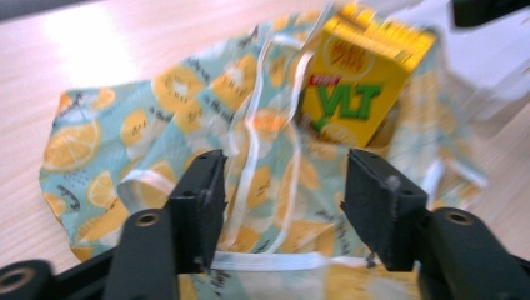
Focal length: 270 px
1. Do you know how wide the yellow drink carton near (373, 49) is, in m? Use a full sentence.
To grasp the yellow drink carton near (373, 49), the gripper must open about 0.060m.
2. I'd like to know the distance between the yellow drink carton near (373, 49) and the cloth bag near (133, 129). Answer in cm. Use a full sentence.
The distance from the yellow drink carton near (373, 49) to the cloth bag near (133, 129) is 18.1cm.
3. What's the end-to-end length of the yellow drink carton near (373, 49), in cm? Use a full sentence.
End to end, the yellow drink carton near (373, 49) spans about 9.4cm.
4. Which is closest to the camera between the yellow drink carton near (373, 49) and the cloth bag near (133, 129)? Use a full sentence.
For the yellow drink carton near (373, 49) versus the cloth bag near (133, 129), closer to the camera is the yellow drink carton.
